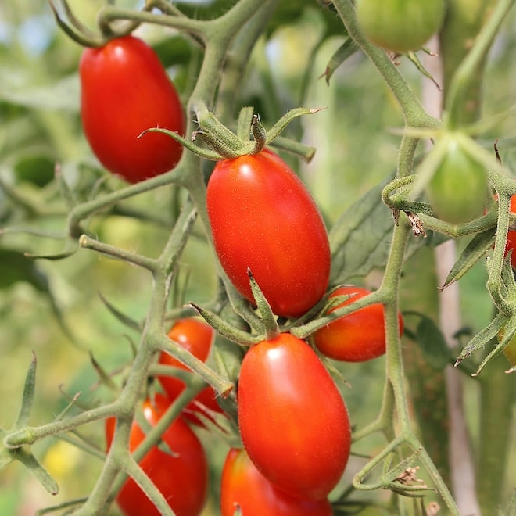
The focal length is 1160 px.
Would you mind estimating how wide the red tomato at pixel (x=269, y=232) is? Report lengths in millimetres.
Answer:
36 mm
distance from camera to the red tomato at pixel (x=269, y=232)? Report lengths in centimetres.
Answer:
38.7 cm
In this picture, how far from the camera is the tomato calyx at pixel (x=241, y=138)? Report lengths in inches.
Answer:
15.8 in
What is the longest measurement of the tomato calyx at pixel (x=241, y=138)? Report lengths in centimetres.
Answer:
5.8 cm
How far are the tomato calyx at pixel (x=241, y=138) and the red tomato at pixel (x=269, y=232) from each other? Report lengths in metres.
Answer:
0.036 m
